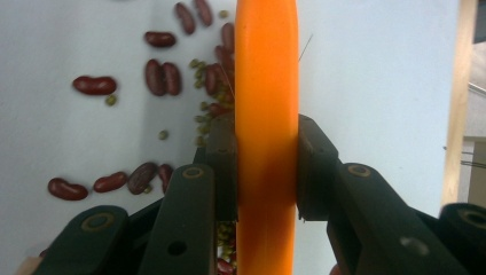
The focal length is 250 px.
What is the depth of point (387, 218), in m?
0.051
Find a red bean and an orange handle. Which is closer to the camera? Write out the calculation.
Red bean: at (70, 191), depth ≈ 11.0 cm
Orange handle: at (265, 26), depth ≈ 6.9 cm
Compare the depths: 6.9 < 11.0
Closer to the camera: orange handle
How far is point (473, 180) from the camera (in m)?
1.135
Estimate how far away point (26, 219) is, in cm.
10.4
